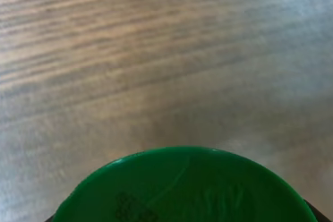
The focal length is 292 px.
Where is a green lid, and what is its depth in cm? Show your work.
Location: (185, 216)
Endpoints: (56, 211), (311, 211)
Size in the image = 311 - 56 = 255 px
Real size ≈ 6.7 cm
Depth = focal length * real size / size in the image = 292 * 6.7 / 255 = 7.7 cm
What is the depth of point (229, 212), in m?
0.077
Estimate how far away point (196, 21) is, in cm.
13.6
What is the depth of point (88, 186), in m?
0.078
